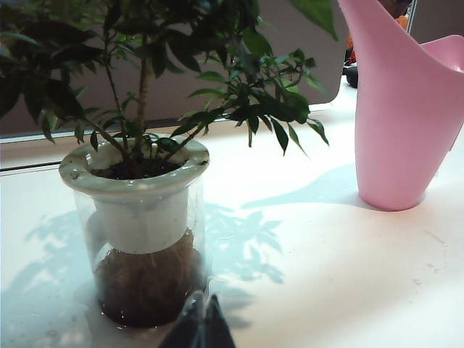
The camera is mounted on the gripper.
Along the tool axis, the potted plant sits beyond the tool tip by 5 inches.
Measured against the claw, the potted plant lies left.
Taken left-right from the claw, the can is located 8 inches to the right.
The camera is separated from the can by 15 inches.
